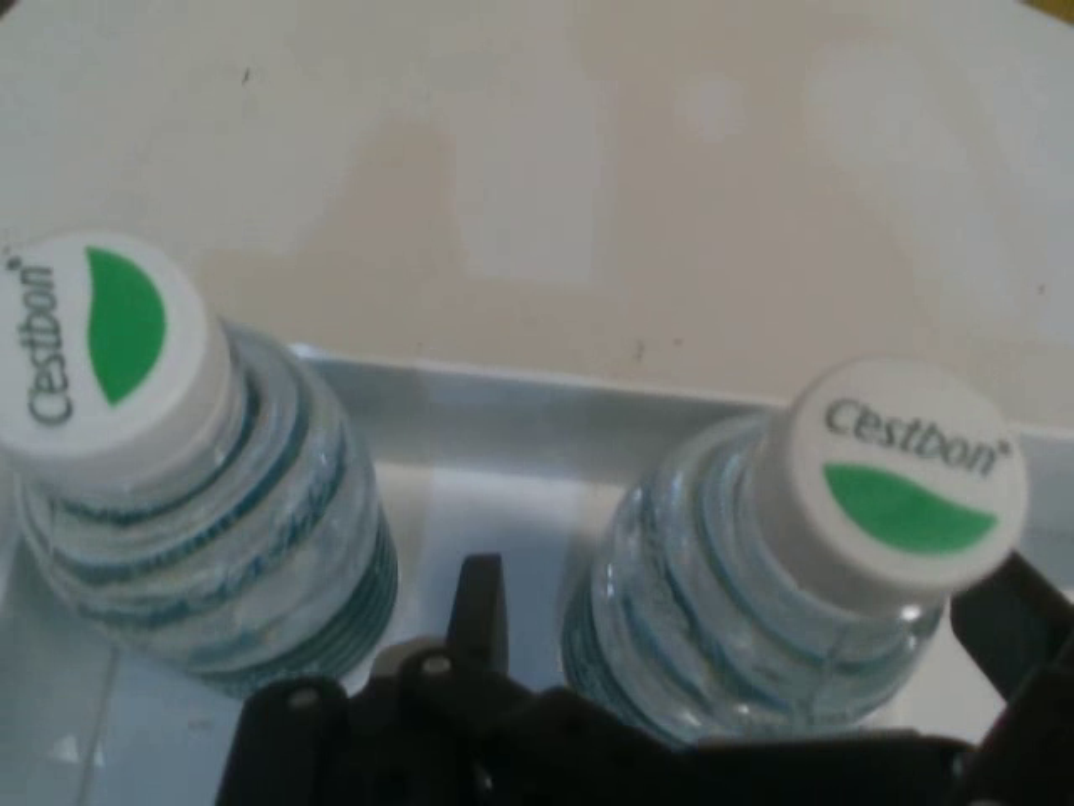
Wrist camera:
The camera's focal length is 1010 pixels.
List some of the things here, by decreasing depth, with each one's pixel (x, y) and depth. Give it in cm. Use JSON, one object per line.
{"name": "clear plastic water bottle", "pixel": [187, 486], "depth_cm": 14.1}
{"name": "clear plastic water bottle", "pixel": [789, 571], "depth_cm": 13.9}

